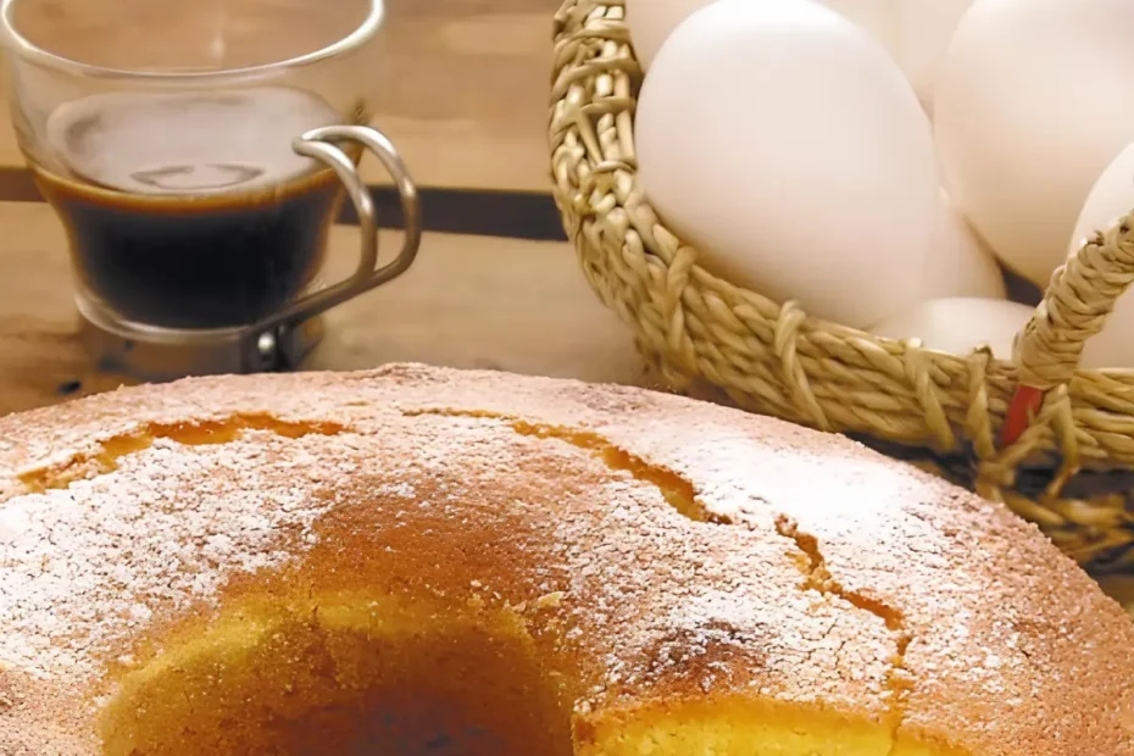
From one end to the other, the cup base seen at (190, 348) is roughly 4.3 cm.
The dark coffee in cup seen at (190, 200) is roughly 5.5 cm across.
